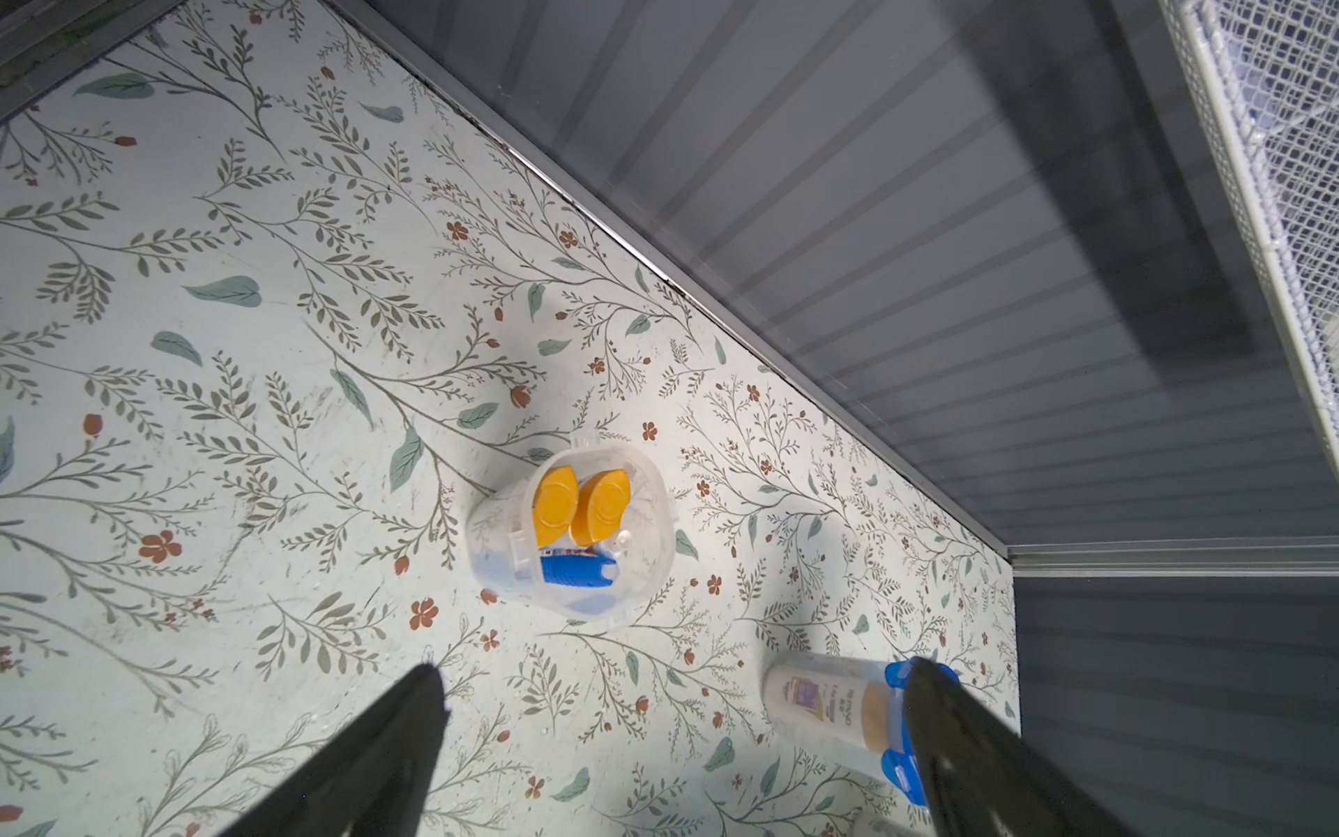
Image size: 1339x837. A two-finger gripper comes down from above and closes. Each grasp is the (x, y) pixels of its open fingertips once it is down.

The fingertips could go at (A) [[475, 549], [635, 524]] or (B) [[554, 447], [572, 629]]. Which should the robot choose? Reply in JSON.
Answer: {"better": "B", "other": "finger_hits_object"}

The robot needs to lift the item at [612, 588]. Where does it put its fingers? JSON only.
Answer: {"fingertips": [[547, 451], [582, 629]]}

